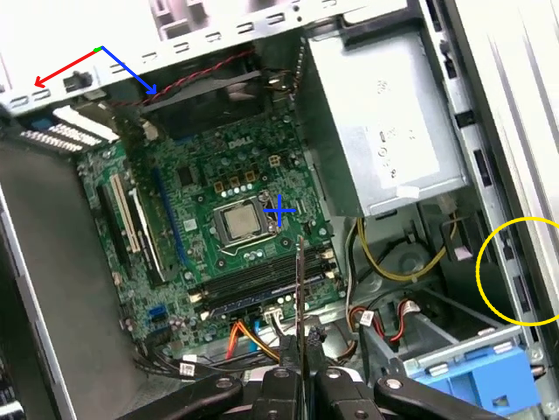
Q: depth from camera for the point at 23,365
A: 0.227 m
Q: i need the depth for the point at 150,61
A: 0.227 m
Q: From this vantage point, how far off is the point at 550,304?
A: 0.233 m
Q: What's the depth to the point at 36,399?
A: 0.228 m
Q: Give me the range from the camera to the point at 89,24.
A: 0.392 m
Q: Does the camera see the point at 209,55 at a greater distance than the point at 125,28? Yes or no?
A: no
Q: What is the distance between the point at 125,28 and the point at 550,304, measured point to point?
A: 0.479 m
